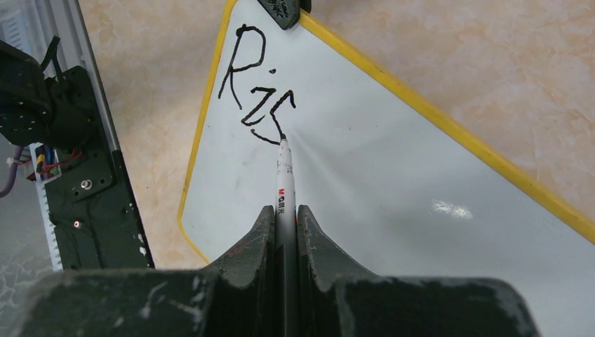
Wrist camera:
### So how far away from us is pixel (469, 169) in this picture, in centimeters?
14 centimeters

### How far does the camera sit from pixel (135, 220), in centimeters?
39 centimeters

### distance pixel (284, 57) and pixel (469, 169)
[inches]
5 inches

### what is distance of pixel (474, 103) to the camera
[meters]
0.36 meters

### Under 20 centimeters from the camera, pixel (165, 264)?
no

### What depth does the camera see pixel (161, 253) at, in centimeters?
38 centimeters

